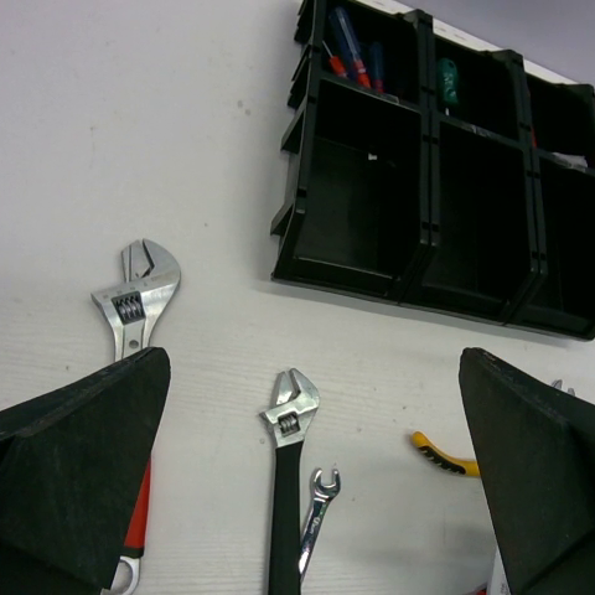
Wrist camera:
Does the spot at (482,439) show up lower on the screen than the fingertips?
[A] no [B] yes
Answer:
[B] yes
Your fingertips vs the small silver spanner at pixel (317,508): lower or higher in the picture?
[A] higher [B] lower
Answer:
[A] higher
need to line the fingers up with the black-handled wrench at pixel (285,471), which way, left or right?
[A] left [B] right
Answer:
[A] left
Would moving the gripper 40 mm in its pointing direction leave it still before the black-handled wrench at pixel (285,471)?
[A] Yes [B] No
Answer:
[A] Yes
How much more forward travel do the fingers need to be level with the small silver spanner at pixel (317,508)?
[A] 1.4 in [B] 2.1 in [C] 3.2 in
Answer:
[A] 1.4 in
